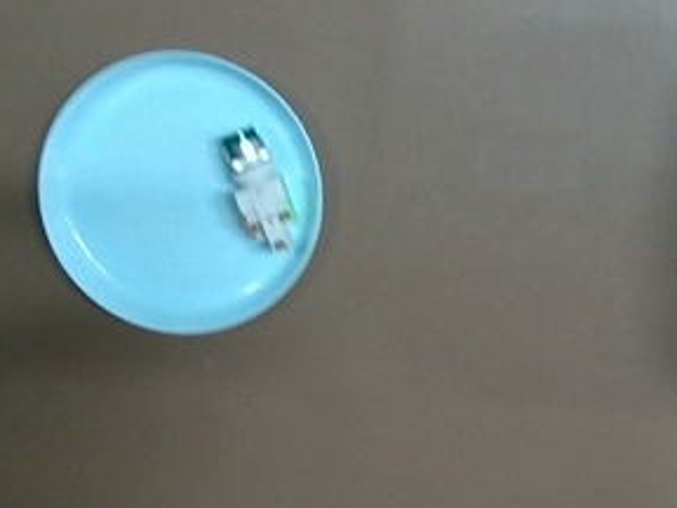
Input: Estimate how far from the lens the point at column 123, row 31 is.
(a) 90.1 cm
(b) 57.6 cm
Output: b
Input: Tell me if the point at column 476, row 38 is nearer to the camera than 40 cm.
(a) Yes
(b) No
Output: b
Input: Let me know the depth of the point at column 123, row 88.
(a) 58.1 cm
(b) 34.4 cm
(c) 98.0 cm
Output: a
Input: How far is the point at column 384, row 19 from where the picture was taken?
(a) 86.5 cm
(b) 130.7 cm
(c) 57.2 cm
Output: c
Input: Work out how far the point at column 323, row 85 is from the camera's viewpoint.
(a) 32.6 cm
(b) 58.3 cm
Output: b
Input: Is the point at column 438, row 415 at less than 28 cm from the camera?
(a) Yes
(b) No
Output: b
